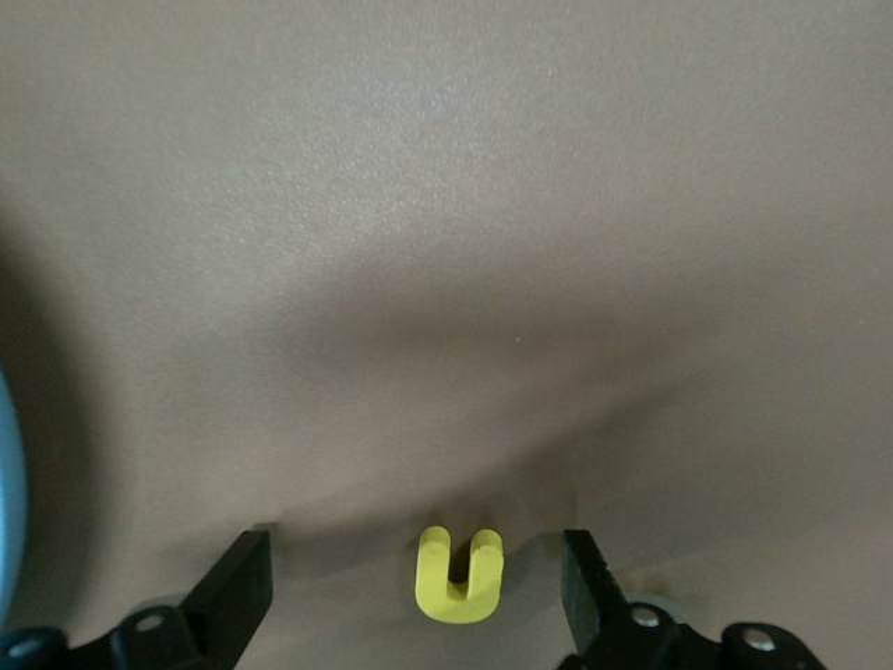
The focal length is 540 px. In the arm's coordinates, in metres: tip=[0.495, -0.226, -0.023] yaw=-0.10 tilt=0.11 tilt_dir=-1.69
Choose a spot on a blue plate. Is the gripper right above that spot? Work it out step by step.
Blue plate: pixel (14, 489)
Spot straight below the gripper: (416, 545)
Error right in the picture ≈ -0.084 m
Error up in the picture ≈ 0.040 m
Picture right, in the arm's axes = (cos(yaw), sin(yaw)) = (cos(-0.10), sin(-0.10)) = (0.995, -0.100)
Picture up, in the arm's axes = (-sin(yaw), cos(yaw)) = (0.100, 0.995)
Move = error right × picture right + error up × picture up = -0.084 × (0.995, -0.100) + 0.040 × (0.100, 0.995) = (-0.080, 0.048) m
Target = tip + move = (0.495, -0.226) + (-0.080, 0.048) = (0.415, -0.178) m
Length of the move = √((-0.080)² + 0.048²) = 0.093 m
Lined up (within 0.02 m)? 0.093 ≥ 0.02, so no
